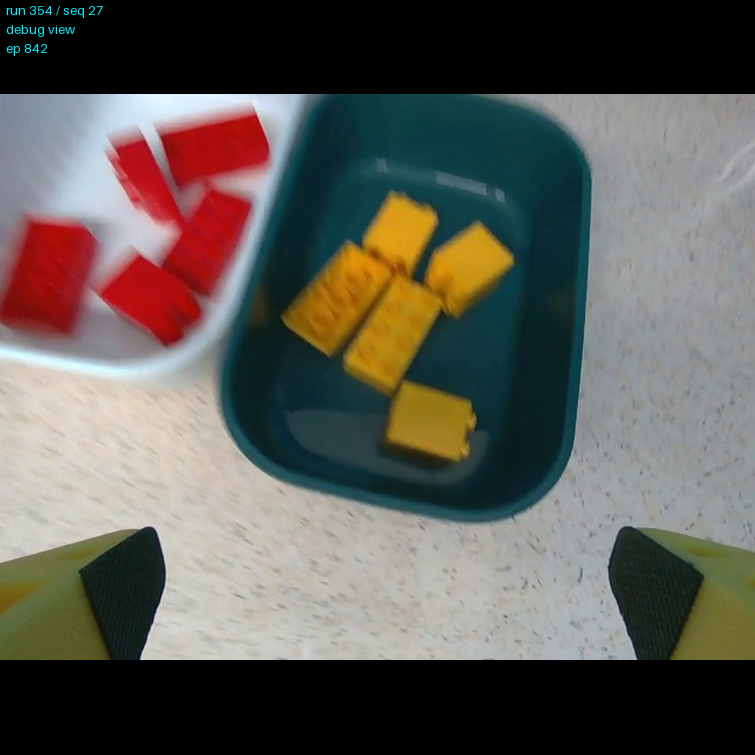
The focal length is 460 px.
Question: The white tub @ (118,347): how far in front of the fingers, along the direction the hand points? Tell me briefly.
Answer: Close to 178 mm.

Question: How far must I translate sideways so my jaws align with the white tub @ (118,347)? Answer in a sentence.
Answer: It's 154 mm left.

